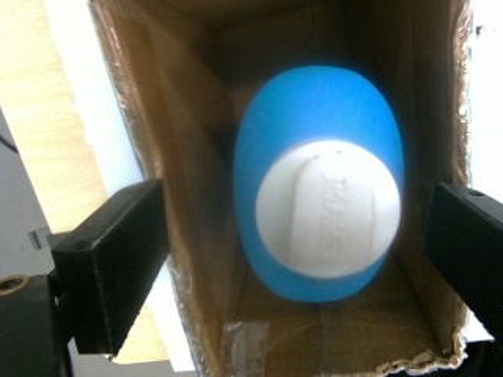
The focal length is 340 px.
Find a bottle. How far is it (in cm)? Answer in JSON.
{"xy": [319, 167], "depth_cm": 6.9}
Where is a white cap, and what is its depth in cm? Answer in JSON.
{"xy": [327, 209], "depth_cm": 7.2}
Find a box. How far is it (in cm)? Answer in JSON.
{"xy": [197, 51], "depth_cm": 18.2}
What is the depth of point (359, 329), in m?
0.145
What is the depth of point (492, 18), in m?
0.228
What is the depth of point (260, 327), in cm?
14.9
